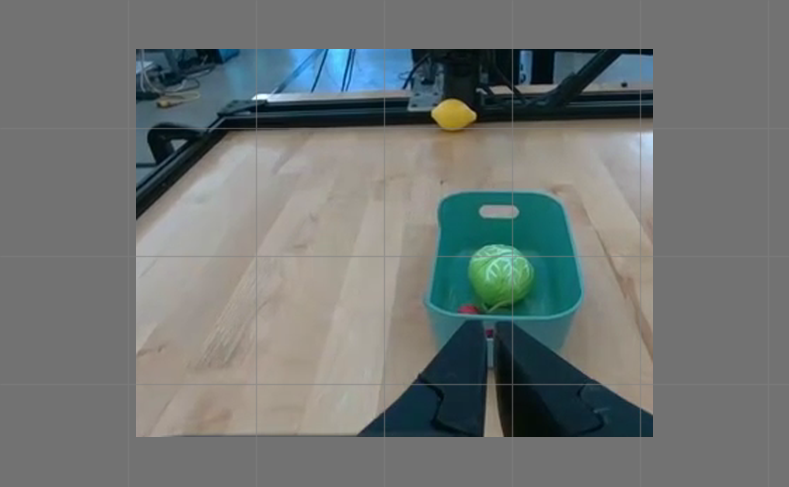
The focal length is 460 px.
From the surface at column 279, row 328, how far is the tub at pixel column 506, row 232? 201mm
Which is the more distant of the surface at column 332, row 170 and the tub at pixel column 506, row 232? The surface at column 332, row 170
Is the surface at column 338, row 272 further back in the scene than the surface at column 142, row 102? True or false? False
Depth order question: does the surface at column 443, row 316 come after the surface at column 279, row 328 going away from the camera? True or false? False
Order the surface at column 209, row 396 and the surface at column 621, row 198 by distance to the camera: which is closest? The surface at column 209, row 396
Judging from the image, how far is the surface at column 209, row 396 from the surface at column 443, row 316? 163mm
